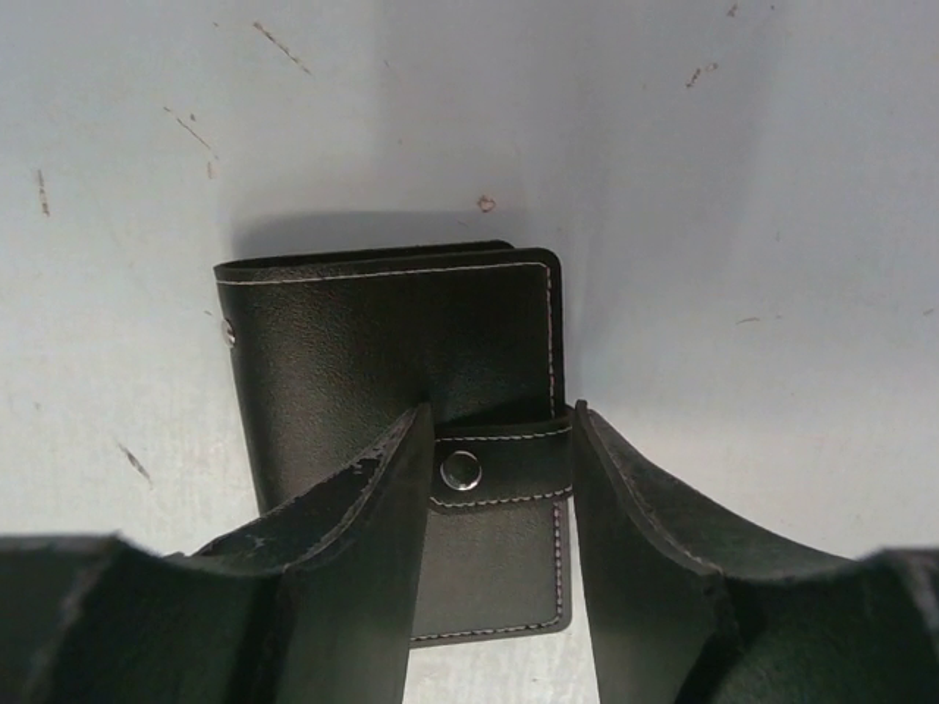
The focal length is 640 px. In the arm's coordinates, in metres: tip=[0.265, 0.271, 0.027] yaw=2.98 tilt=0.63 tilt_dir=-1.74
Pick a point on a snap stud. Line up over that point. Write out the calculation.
Snap stud: at (462, 471)
Going straight down, the gripper lands at: (500, 418)
Offset right in the image: about -0.009 m
Offset up in the image: about -0.014 m
Image right, in the arm's axes = (cos(yaw), sin(yaw)) = (cos(2.98), sin(2.98)) = (-0.987, 0.161)
Image up, in the arm's axes = (-sin(yaw), cos(yaw)) = (-0.161, -0.987)
Move = offset right * image right + offset up * image up = -0.009 * (-0.987, 0.161) + (-0.014) * (-0.161, -0.987) = (0.011, 0.012) m
New position = tip + move = (0.265, 0.271) + (0.011, 0.012) = (0.276, 0.283) m
Distance to move = sqrt(0.011^2 + 0.012^2) = 0.016 m
Lined up to begin with (within 0.02 m)? 0.016 < 0.02, so yes
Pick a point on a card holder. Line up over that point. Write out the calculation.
Card holder: at (379, 352)
Going straight down, the gripper lands at: (500, 418)
Offset right in the image: about -0.029 m
Offset up in the image: about 0.016 m
Image right, in the arm's axes = (cos(yaw), sin(yaw)) = (cos(2.98), sin(2.98)) = (-0.987, 0.161)
Image up, in the arm's axes = (-sin(yaw), cos(yaw)) = (-0.161, -0.987)
Move = offset right * image right + offset up * image up = -0.029 * (-0.987, 0.161) + 0.016 * (-0.161, -0.987) = (0.026, -0.020) m
New position = tip + move = (0.265, 0.271) + (0.026, -0.020) = (0.291, 0.251) m
Distance to move = sqrt(0.026^2 + (-0.020)^2) = 0.033 m
Lined up to begin with (within 0.02 m)? 0.033 >= 0.02, so no
